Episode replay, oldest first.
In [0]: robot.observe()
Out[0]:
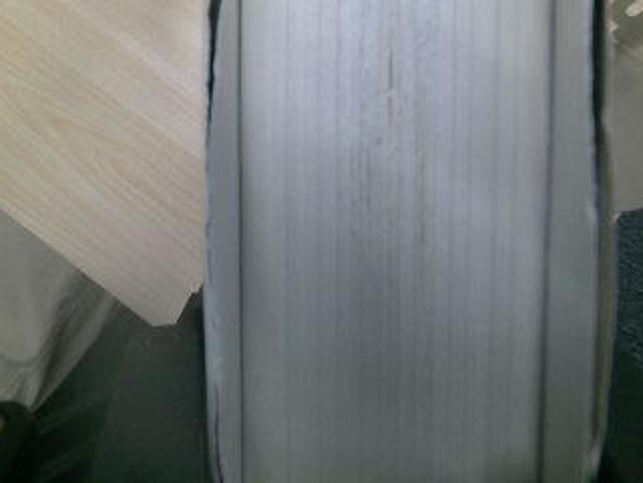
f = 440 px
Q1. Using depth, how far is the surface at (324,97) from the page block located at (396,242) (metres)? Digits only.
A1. 0.023

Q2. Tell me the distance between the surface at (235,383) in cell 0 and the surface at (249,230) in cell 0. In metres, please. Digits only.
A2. 0.023

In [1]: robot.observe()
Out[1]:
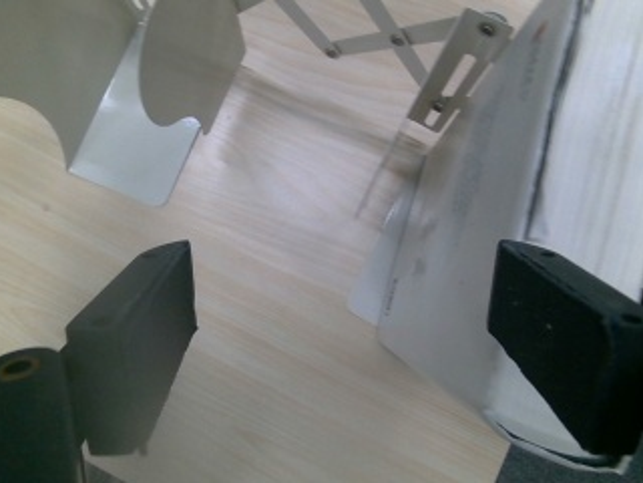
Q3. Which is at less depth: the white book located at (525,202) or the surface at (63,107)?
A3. white book located at (525,202)

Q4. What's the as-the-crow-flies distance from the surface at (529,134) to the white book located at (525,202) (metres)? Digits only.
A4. 0.024

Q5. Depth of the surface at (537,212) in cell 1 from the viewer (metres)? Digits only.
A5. 0.128

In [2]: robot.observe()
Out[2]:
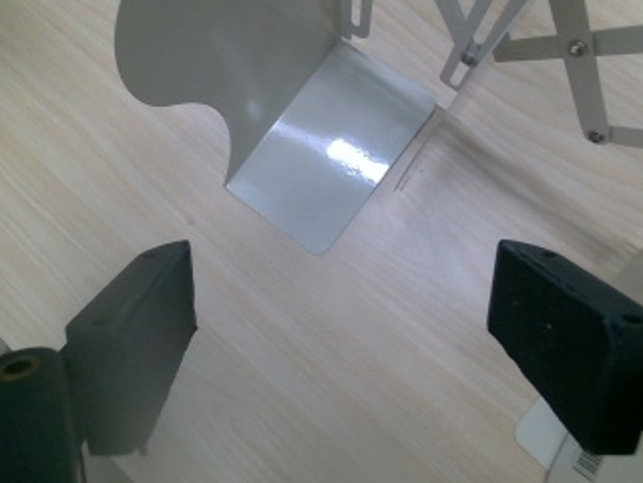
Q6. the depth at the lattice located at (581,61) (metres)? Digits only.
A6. 0.202

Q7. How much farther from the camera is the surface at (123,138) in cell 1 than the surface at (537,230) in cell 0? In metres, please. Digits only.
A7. 0.279

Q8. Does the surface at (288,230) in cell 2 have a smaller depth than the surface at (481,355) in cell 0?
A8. nope

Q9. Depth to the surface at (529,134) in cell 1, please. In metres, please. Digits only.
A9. 0.138

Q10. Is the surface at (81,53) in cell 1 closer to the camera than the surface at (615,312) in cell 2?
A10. nope

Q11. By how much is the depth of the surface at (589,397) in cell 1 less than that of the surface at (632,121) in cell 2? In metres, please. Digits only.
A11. 0.224

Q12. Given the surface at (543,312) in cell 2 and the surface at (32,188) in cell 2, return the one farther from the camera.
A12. surface at (32,188) in cell 2

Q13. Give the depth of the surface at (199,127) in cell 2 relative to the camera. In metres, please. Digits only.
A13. 0.310

